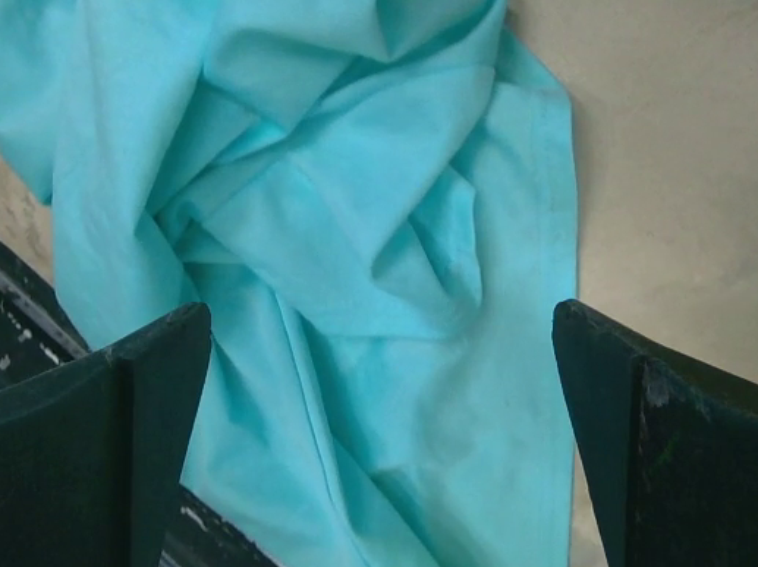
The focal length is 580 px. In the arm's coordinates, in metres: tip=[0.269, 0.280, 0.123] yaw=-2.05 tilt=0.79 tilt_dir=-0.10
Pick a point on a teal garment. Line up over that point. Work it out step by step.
Teal garment: pixel (279, 117)
Where the gripper would land: (459, 256)
Offset right in the picture ≈ -0.069 m
Offset up in the picture ≈ 0.054 m
Picture right, in the arm's axes = (cos(yaw), sin(yaw)) = (cos(-2.05), sin(-2.05)) = (-0.461, -0.887)
Picture up, in the arm's axes = (-sin(yaw), cos(yaw)) = (0.887, -0.461)
Move = offset right × picture right + offset up × picture up = -0.069 × (-0.461, -0.887) + 0.054 × (0.887, -0.461) = (0.080, 0.036) m
Target = tip + move = (0.269, 0.280) + (0.080, 0.036) = (0.349, 0.316) m
Length of the move = √(0.080² + 0.036²) = 0.088 m
Lined up before the move (within 0.02 m)? 0.088 ≥ 0.02, so no
